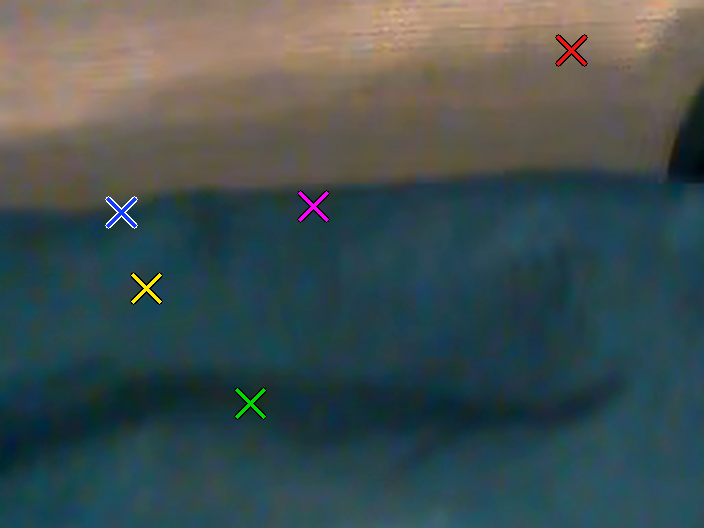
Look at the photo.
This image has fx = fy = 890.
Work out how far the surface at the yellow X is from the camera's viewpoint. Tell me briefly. Around 0.273m.
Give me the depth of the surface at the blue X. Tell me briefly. That's 0.275m.
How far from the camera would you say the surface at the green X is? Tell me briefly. The camera is 0.258m from the surface at the green X.
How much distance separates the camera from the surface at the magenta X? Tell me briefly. It's about 0.251m away.
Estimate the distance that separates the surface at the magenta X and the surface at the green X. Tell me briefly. About 0.059m apart.
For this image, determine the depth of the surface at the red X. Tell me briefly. The surface at the red X sits about 0.274m away.
